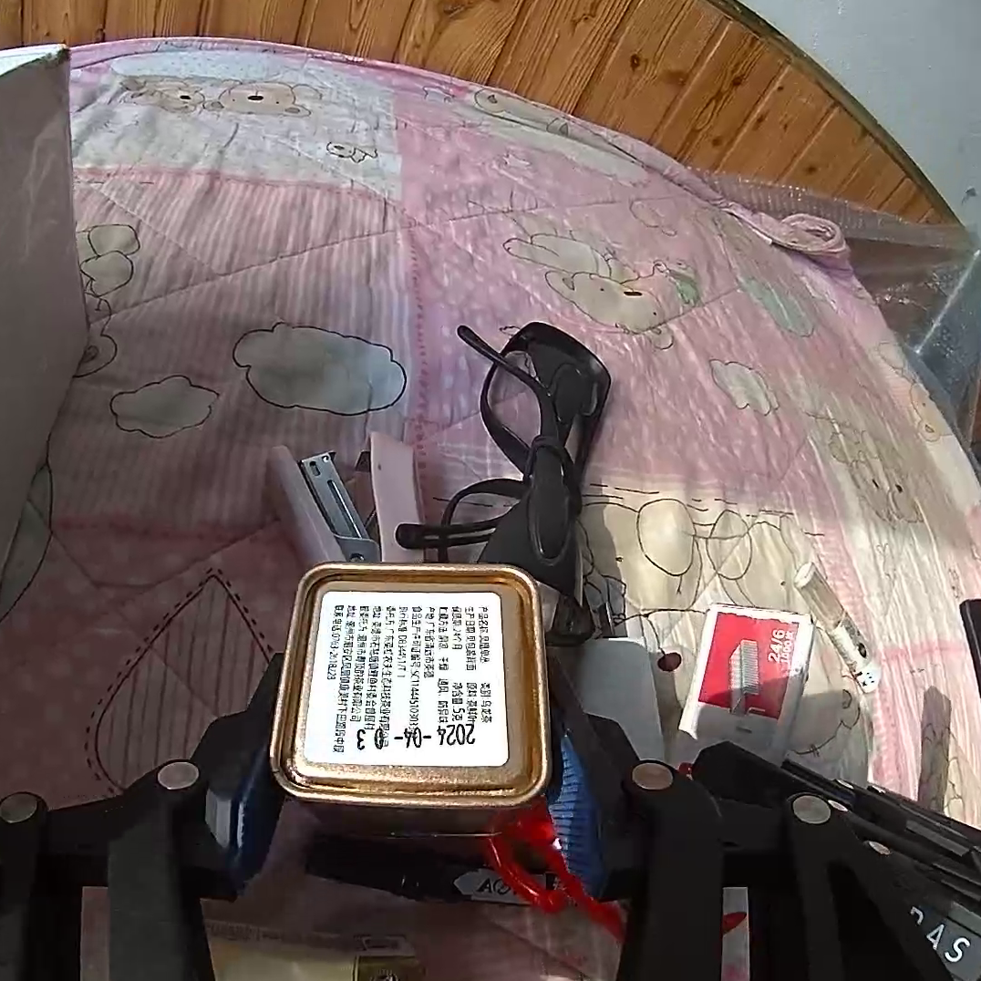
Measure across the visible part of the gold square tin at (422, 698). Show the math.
Physical size ~ 4.6 cm
Edge pixels: (278, 698), (547, 699)
Size in the image = sqrt((547 - 278)**2 + (699 - 698)**2) = 269 px
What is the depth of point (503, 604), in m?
0.102
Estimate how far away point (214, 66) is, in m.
0.328
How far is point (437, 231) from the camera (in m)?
0.281
